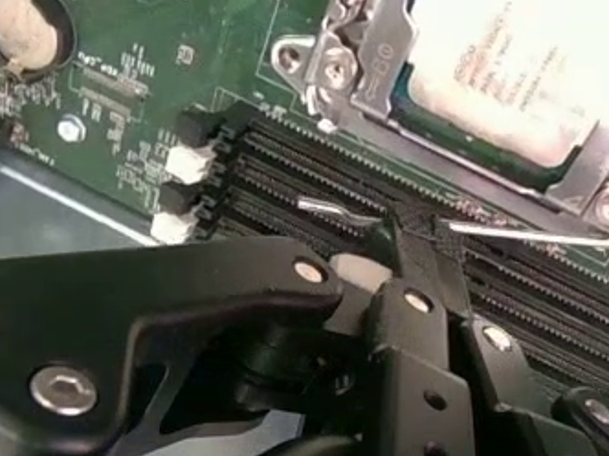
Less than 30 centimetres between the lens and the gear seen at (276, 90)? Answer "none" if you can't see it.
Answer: none
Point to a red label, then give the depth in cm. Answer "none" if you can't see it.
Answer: none
Pixel (156, 299) — depth? Measure in cm.
Answer: approximately 8.8 centimetres
In this image, which is closer: pixel (413, 28) or pixel (540, 359)?
Answer: pixel (413, 28)
Point to a thin locking lever, then give the depth in cm. Answer "none" if you can't see it.
Answer: (531, 235), 17.2 centimetres
Of the coin battery and pixel (501, 70), which has the smaller depth? Answer "none" if you can't see it.
Answer: pixel (501, 70)
